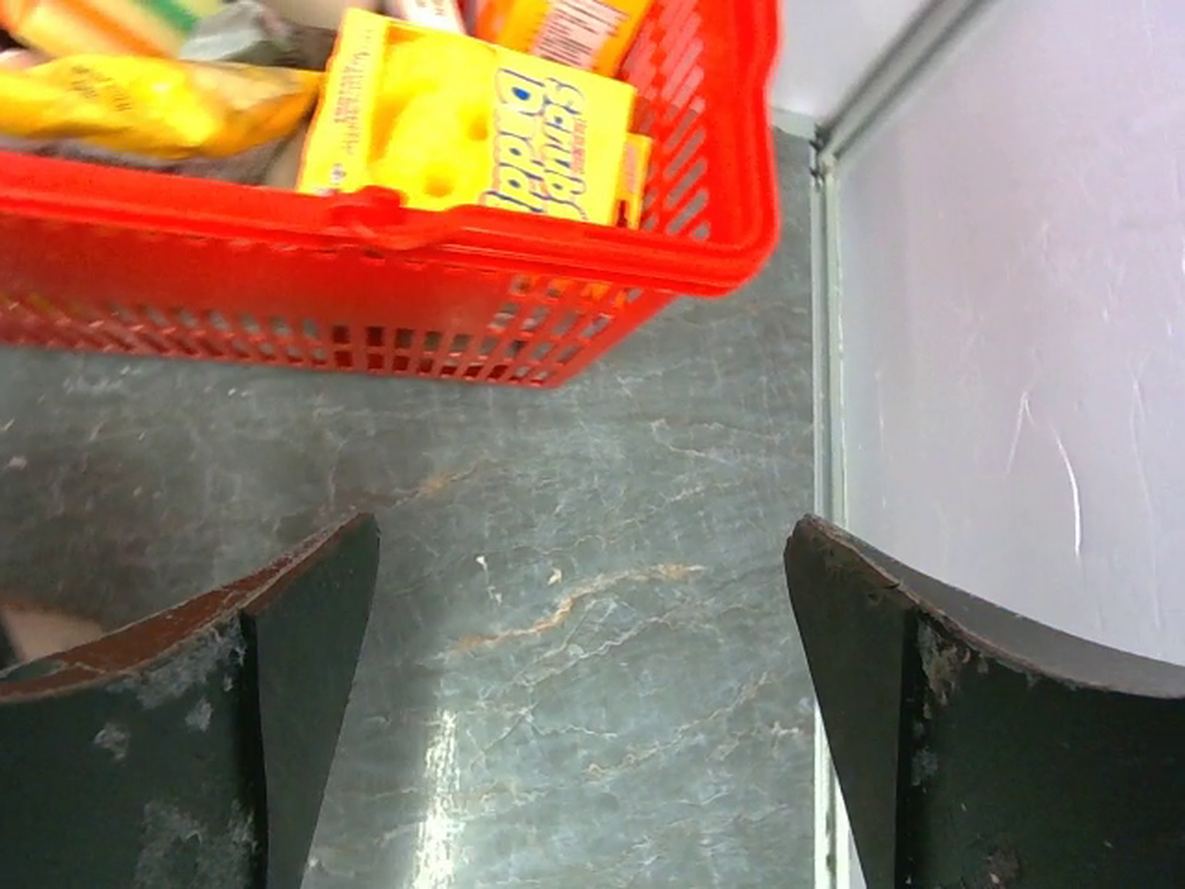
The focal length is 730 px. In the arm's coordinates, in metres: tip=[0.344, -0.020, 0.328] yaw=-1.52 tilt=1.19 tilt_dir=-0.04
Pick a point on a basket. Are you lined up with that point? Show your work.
Basket: pixel (121, 260)
Spot straight below the gripper: (465, 625)
Offset right in the picture ≈ -0.156 m
Offset up in the picture ≈ 0.130 m
Picture right, in the arm's axes = (cos(yaw), sin(yaw)) = (cos(-1.52), sin(-1.52)) = (0.051, -0.999)
Picture up, in the arm's axes = (-sin(yaw), cos(yaw)) = (0.999, 0.051)
Move = offset right · picture right + offset up · picture up = -0.156 · (0.051, -0.999) + 0.130 · (0.999, 0.051) = (0.122, 0.162) m
New position = tip + move = (0.344, -0.020) + (0.122, 0.162) = (0.466, 0.142) m
Distance to move = √(0.122² + 0.162²) = 0.203 m
Lined up (within 0.02 m)? 0.203 ≥ 0.02, so no
